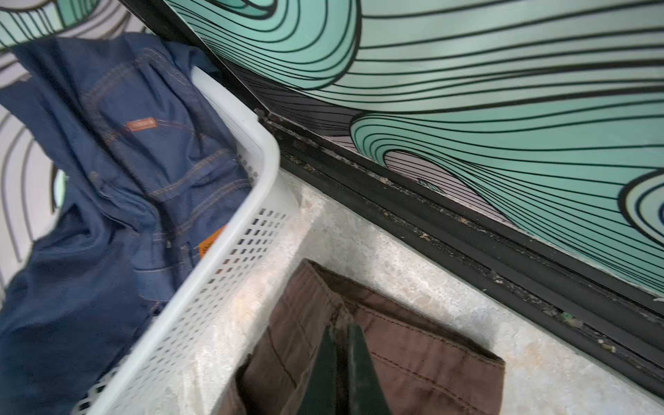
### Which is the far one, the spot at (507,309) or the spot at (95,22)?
The spot at (95,22)

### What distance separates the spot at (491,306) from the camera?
0.187m

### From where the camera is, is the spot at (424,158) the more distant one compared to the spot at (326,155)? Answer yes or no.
No

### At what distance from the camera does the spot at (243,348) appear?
0.261m

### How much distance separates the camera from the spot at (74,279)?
0.285m

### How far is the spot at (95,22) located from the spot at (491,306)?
0.484m

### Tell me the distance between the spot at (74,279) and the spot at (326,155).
0.350m

